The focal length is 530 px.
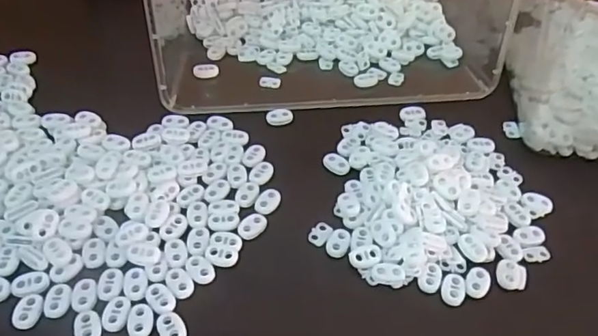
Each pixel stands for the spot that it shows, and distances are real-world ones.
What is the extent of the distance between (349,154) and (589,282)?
0.627 ft

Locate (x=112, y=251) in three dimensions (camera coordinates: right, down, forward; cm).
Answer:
(-12.6, 5.6, 35.8)

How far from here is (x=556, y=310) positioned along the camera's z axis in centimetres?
35.7

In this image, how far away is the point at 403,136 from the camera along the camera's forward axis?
444 millimetres

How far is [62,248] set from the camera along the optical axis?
1.166 feet

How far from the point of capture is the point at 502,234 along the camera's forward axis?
1.231 ft

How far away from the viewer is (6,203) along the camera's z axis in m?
0.377

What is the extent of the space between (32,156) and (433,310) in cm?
31.7

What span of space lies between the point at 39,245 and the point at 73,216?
0.028 m

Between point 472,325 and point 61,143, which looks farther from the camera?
point 61,143

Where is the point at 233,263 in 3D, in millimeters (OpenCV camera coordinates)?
(-45, 65, 361)

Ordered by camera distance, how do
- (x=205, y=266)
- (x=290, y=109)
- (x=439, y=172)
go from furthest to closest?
(x=290, y=109)
(x=439, y=172)
(x=205, y=266)

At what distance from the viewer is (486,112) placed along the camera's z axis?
47.4 cm

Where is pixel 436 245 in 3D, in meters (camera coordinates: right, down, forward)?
(0.094, 0.053, 0.364)

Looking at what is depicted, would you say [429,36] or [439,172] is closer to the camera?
[439,172]

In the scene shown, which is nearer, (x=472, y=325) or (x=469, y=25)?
(x=472, y=325)

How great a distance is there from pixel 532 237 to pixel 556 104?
0.424ft

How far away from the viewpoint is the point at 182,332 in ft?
1.068

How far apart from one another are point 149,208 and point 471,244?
8.88 inches

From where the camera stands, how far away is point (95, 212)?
375mm

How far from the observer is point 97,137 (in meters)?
0.420

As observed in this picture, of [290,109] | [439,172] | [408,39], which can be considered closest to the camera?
[439,172]

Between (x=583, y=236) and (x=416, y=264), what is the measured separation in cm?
12.7
